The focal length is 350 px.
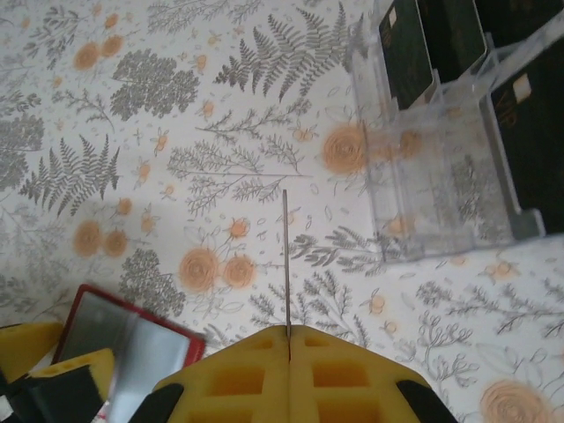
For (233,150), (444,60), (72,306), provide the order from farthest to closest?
(72,306) > (233,150) > (444,60)

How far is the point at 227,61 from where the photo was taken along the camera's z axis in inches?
14.06

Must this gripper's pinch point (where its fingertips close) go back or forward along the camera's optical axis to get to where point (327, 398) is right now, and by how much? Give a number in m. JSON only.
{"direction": "back", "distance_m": 0.035}

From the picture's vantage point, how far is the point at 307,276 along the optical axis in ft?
0.93

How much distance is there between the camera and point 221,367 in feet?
0.23

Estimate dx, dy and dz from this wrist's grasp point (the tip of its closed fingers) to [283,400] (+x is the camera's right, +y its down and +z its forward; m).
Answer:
(-0.001, -0.003, -0.035)

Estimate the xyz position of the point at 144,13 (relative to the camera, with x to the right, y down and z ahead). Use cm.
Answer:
(-17.2, -24.1, 41.6)

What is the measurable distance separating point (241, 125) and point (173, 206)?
0.344 feet

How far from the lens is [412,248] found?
0.26m

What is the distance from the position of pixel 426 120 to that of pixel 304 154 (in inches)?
4.09

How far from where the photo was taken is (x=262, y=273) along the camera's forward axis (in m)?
0.30

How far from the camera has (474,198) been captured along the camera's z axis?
25.4cm

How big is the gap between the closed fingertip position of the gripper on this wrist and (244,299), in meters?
0.21

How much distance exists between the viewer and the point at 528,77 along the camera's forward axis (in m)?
0.17

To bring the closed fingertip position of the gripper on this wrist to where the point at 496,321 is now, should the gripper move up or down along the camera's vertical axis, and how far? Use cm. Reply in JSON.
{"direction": "down", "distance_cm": 4.0}

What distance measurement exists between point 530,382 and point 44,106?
1.896ft

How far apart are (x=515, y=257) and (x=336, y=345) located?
0.718 feet

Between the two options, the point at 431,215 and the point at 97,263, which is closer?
the point at 431,215

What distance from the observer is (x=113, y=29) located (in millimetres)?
428

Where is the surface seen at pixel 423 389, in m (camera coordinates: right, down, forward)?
(0.025, 0.032, 0.060)

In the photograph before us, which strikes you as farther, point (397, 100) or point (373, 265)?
point (373, 265)

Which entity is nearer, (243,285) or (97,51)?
(243,285)

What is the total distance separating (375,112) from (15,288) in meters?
0.44

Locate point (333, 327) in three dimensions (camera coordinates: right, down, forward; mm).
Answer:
(38, 91, 269)

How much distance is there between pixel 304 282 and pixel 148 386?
0.17m

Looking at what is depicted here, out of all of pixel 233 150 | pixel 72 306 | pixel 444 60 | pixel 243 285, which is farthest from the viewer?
pixel 72 306

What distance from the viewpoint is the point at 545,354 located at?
0.22 meters
